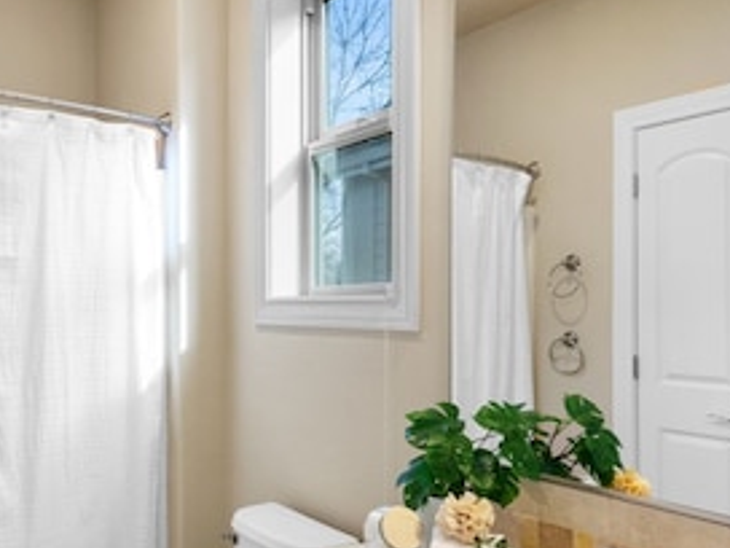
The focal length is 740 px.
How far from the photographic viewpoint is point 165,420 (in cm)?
242

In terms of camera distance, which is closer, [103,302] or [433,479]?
[433,479]

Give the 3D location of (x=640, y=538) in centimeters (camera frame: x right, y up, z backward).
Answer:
(44, -45, -136)

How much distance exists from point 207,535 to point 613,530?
1.44 metres

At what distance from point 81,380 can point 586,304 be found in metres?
1.53

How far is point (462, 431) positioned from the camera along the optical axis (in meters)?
1.48

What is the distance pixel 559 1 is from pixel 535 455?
86cm

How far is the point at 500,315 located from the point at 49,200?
1426mm

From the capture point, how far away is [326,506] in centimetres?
198

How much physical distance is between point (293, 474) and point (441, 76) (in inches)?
44.5

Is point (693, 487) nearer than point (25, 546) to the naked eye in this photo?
Yes

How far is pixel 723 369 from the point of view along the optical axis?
130 centimetres

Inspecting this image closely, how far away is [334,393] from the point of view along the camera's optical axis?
78.3 inches

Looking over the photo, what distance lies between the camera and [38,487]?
2.12 meters

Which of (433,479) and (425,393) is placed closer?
(433,479)

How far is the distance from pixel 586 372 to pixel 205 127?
148cm

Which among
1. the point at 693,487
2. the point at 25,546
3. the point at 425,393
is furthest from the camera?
the point at 25,546

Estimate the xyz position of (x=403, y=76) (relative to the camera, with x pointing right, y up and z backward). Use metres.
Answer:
(0.07, 0.45, -1.83)

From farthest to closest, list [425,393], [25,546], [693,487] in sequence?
1. [25,546]
2. [425,393]
3. [693,487]

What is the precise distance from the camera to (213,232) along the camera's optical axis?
7.99ft

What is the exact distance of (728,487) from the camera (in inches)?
50.5

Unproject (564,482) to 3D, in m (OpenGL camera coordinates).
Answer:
(0.36, -0.40, -1.49)

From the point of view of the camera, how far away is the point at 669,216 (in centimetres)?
138
